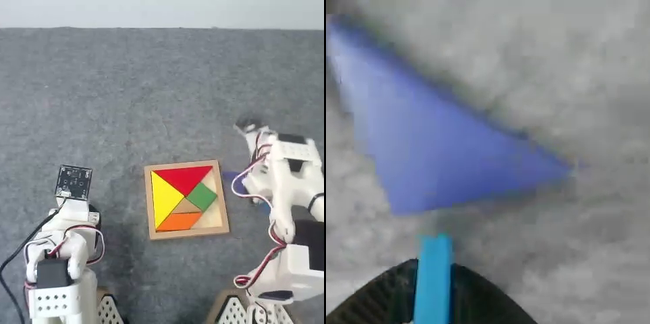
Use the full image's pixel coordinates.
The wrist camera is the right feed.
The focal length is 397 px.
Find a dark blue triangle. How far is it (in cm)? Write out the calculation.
Position in the image: (435, 157)
Endpoints: (384, 188), (448, 91)
Apparent size = √((448 - 384)² + (188 - 91)²) = 116 px
Actual size ≈ 3.2 cm
Depth = focal length · actual size / apparent size = 397 · 3.2 / 116 = 11.0 cm
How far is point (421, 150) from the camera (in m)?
0.107
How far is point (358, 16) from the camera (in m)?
0.093
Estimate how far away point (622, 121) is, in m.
0.103
